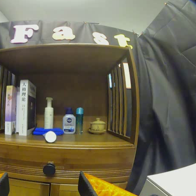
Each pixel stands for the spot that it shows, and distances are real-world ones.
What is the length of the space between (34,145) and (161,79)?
1.421 metres

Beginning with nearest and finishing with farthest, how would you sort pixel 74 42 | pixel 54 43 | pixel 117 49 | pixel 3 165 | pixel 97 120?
1. pixel 3 165
2. pixel 54 43
3. pixel 117 49
4. pixel 97 120
5. pixel 74 42

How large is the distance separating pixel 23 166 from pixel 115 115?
1.629 feet

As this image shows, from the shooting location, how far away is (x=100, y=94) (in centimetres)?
83.5

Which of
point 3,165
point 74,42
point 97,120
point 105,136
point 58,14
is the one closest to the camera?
point 3,165

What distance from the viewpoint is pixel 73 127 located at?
0.651 meters

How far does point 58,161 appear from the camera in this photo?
0.381 m

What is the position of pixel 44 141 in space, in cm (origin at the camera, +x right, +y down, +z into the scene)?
(-17.1, 16.6, 41.5)

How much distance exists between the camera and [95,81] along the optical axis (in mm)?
844

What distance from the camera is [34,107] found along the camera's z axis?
671 mm

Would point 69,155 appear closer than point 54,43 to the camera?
Yes

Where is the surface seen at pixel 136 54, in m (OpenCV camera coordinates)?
(0.560, -0.662, 1.781)

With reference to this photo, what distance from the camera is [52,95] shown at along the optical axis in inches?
30.49

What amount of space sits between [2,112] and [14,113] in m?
0.066

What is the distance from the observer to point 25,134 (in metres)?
0.500

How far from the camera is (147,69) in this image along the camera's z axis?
161.5 cm

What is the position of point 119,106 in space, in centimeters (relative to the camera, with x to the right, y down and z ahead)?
(9.7, 4.0, 63.2)

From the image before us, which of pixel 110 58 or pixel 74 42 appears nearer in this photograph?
pixel 110 58

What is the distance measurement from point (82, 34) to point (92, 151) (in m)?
1.654

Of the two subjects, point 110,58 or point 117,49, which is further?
point 110,58

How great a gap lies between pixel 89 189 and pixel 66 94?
0.726 m

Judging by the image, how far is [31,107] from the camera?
601 mm

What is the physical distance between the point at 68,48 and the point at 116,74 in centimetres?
29.2
